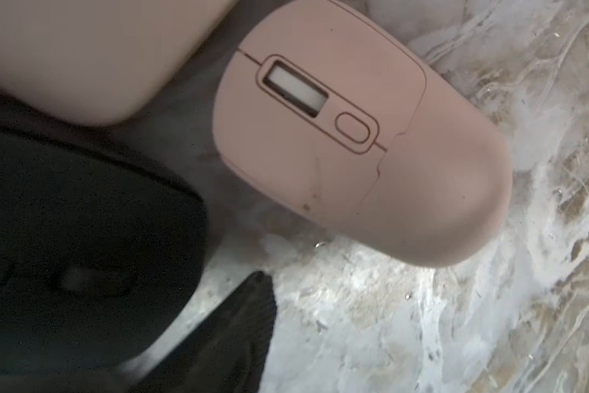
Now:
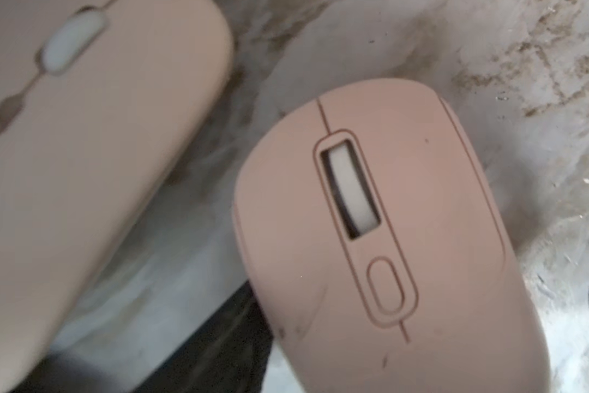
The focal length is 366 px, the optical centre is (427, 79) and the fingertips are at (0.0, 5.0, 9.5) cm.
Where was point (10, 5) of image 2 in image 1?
out of view
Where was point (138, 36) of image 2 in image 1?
out of view
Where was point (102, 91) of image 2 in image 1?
out of view
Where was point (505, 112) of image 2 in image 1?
out of view
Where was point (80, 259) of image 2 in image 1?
[204, 14]
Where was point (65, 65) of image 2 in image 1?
out of view
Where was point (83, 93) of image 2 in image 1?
out of view
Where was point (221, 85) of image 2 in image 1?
out of view
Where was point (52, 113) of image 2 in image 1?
out of view
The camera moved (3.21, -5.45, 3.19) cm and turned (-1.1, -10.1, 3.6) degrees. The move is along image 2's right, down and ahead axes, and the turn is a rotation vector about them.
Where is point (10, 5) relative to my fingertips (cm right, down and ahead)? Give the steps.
In image 1: out of view, so can't triangulate
Depth by eye ≈ 7.9 cm
Right of the camera = (x - centre x) * depth / focal length = (10 - 427) * 7.9 / 366 = -9.0 cm
Down from the camera = (y - centre y) * depth / focal length = (5 - 79) * 7.9 / 366 = -1.6 cm
From the fingertips = (right, down, depth) - fingertips = (-9.0, -1.6, 7.9) - (0.0, 5.0, 9.5) = (-9.0, -6.6, -1.6) cm
Between the fingers? no
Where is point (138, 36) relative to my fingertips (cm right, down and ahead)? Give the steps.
In image 1: out of view, so can't triangulate
Depth by eye ≈ 8.3 cm
Right of the camera = (x - centre x) * depth / focal length = (138 - 427) * 8.3 / 366 = -6.6 cm
Down from the camera = (y - centre y) * depth / focal length = (36 - 79) * 8.3 / 366 = -1.0 cm
From the fingertips = (right, down, depth) - fingertips = (-6.6, -1.0, 8.3) - (0.0, 5.0, 9.5) = (-6.6, -6.0, -1.2) cm
Between the fingers? no
